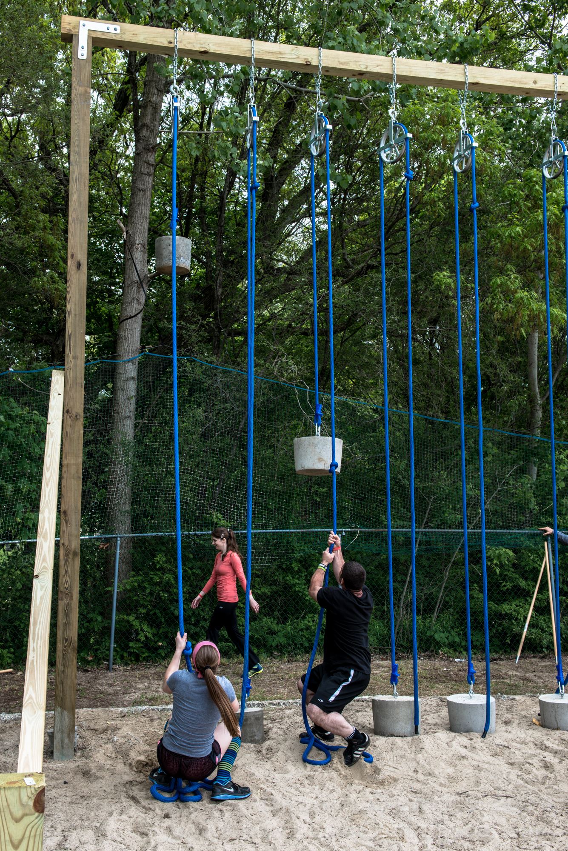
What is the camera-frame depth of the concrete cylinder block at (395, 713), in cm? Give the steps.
Edge pixels: (372, 715), (414, 715)
Actual size parallel to the image plane: about 25.6 cm
Apparent size = 414 - 372 = 42 px
Focal length: about 750 px
Distance from the camera = focal length * actual size / apparent size = 750 * 25.6 / 42 = 457.1 cm
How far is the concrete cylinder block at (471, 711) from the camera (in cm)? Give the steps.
Edge pixels: (448, 713), (495, 713)
Actual size parallel to the image plane: about 29.7 cm
Apparent size = 495 - 448 = 47 px
Distance from the camera = focal length * actual size / apparent size = 750 * 29.7 / 47 = 473.9 cm
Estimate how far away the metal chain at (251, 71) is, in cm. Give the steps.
Edge pixels: (251, 38), (251, 105)
Actual size parallel to the image plane: about 39.6 cm
Apparent size = 105 - 38 = 67 px
Distance from the camera = focal length * actual size / apparent size = 750 * 39.6 / 67 = 443.3 cm
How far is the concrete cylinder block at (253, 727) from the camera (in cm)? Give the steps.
Edge pixels: (253, 707), (253, 743)
Actual size parallel to the image plane: about 21.9 cm
Apparent size = 743 - 707 = 36 px
Distance from the camera = focal length * actual size / apparent size = 750 * 21.9 / 36 = 456.2 cm
